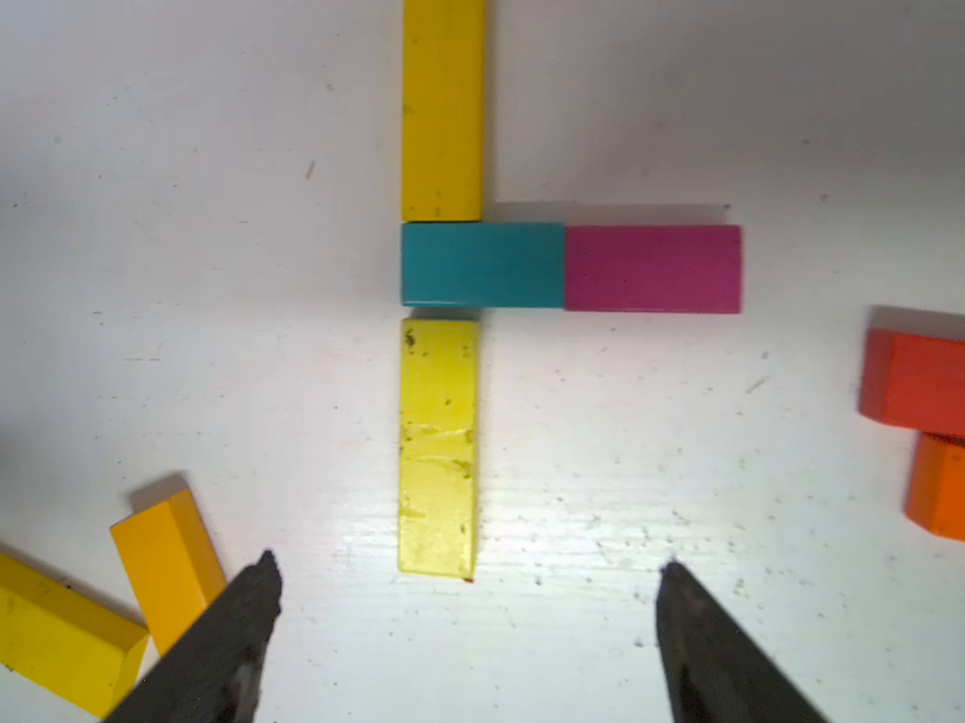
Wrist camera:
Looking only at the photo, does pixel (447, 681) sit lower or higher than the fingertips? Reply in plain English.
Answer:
In the photo, pixel (447, 681) appears lower than the fingertips.
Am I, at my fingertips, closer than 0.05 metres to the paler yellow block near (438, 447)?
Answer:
No.
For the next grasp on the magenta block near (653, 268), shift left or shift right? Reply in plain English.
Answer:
The magenta block near (653, 268) is positioned to the gripper's right.
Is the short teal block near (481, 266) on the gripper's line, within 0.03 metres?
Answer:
Yes.
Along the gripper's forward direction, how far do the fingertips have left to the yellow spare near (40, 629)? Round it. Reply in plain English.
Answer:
In the pointing direction, the distance still to close between the jaws and the yellow spare near (40, 629) is 7 centimetres.
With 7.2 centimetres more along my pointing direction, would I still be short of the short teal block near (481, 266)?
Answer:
Yes.
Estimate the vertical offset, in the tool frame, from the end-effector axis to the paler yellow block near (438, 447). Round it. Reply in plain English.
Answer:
The gripper's vertical error to the paler yellow block near (438, 447), expressed in its own frame, is 5 centimetres down.
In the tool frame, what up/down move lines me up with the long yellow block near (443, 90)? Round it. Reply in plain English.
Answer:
The TCP, moving up or down in the gripper frame to center on the long yellow block near (443, 90), needs to go 6 centimetres up.
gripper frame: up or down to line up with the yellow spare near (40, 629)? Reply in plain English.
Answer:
For pointing at the yellow spare near (40, 629), the required vertical shift in the gripper's frame is down.
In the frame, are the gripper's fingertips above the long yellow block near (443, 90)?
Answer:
No.
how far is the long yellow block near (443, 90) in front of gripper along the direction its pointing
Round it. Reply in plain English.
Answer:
Depth-wise, along the approach, the long yellow block near (443, 90) lies in front of the fingers by 14 centimetres.
